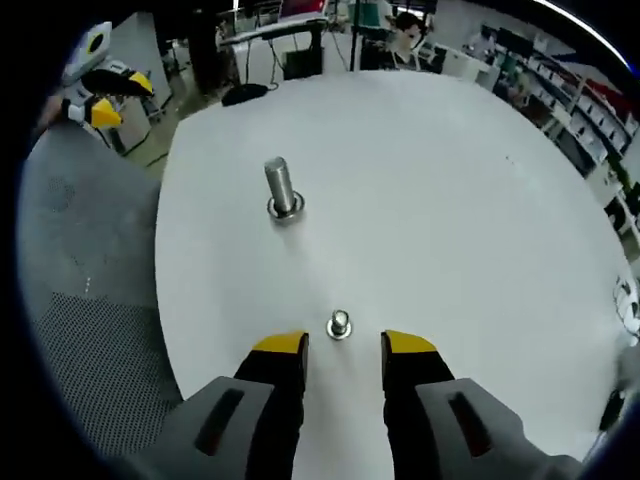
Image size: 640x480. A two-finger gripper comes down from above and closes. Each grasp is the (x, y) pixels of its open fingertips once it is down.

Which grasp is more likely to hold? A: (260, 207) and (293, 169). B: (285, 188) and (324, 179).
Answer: A

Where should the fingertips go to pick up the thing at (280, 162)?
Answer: [[262, 193], [299, 190]]

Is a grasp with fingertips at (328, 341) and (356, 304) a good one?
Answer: Yes

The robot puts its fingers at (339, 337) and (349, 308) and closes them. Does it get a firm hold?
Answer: Yes

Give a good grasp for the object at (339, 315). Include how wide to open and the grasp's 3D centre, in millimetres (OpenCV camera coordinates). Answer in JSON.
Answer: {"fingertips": [[317, 321], [361, 328]], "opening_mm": 34, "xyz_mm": [2, 65, 151]}

